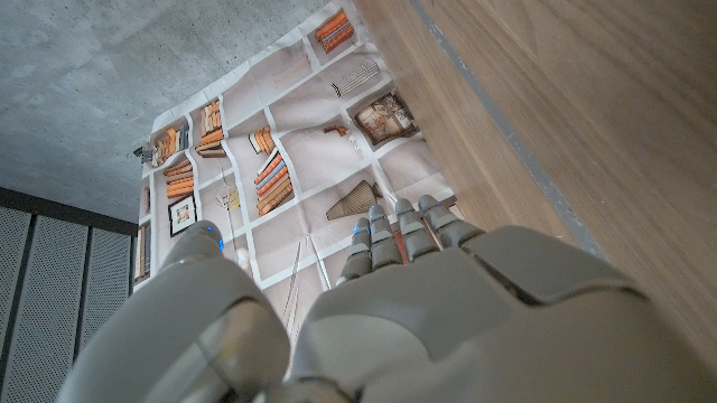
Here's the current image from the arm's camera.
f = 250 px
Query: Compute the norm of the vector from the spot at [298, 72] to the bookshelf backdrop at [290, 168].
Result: About 12.8 inches, straight-line.
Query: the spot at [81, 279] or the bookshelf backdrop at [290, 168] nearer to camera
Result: The bookshelf backdrop at [290, 168] is nearer the lens.
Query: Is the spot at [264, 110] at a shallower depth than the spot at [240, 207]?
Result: No.
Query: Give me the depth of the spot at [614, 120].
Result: Maybe 5.9 inches.
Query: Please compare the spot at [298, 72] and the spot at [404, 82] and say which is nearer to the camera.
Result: Going with the spot at [404, 82].
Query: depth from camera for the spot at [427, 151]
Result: 22.1 inches, roughly.
